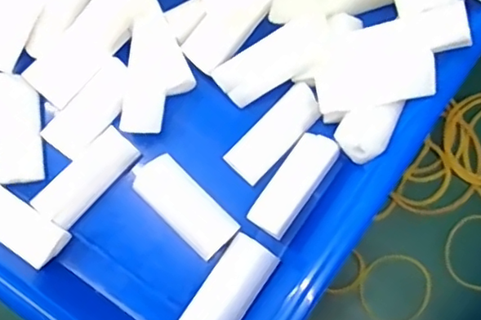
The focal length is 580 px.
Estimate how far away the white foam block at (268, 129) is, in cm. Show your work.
Edge pixels: (312, 91), (235, 171)
True span ≈ 4.7 cm
Span in pixels = √((312 - 235)² + (171 - 91)²) = 111 px
Distance from the camera = focal length × true span / span in pixels = 580 × 4.7 / 111 = 24.6 cm
